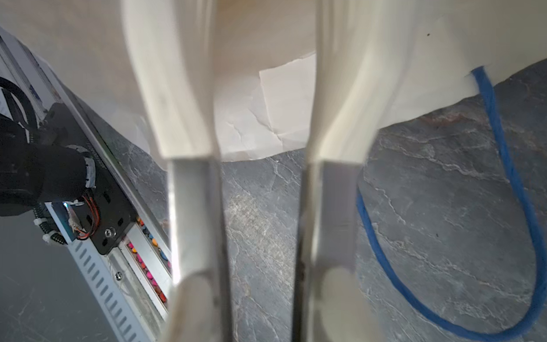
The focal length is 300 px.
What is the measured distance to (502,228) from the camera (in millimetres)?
223

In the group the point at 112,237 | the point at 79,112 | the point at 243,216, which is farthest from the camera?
the point at 79,112

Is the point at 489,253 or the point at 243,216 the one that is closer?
the point at 489,253

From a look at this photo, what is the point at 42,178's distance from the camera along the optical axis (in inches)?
10.97

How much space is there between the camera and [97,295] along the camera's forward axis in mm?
361

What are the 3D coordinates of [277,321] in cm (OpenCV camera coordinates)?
(0.4, 13.5, 27.8)

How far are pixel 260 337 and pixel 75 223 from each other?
0.869 ft

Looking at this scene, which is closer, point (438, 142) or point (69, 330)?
point (438, 142)

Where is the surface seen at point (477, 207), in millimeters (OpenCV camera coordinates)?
(152, 27, 229)

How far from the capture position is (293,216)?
0.911 feet

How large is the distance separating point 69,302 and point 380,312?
387 mm

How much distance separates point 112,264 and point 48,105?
234mm

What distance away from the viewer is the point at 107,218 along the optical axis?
350mm

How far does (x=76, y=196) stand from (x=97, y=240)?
0.182 feet

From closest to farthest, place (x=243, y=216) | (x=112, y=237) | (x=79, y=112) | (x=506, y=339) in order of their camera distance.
(x=506, y=339), (x=243, y=216), (x=112, y=237), (x=79, y=112)

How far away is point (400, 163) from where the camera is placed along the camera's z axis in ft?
0.82

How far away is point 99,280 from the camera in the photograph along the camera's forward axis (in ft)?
1.18

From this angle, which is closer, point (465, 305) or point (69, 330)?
point (465, 305)

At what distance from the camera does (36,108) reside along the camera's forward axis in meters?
0.42

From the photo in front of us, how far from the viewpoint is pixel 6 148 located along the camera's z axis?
249 mm

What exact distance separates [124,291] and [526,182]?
1.320 ft

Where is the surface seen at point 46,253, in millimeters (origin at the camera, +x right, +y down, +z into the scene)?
(-319, 108, 397)

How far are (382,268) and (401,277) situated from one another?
0.60 inches
